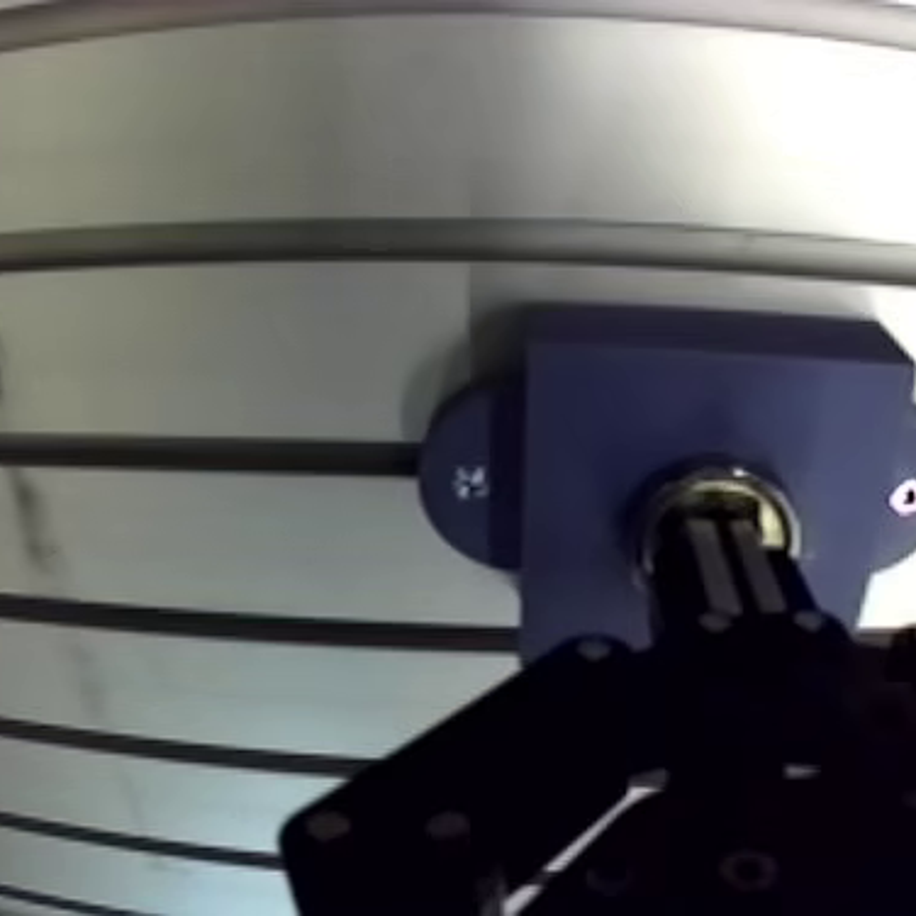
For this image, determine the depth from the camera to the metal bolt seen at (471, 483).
Approximately 19.3 cm
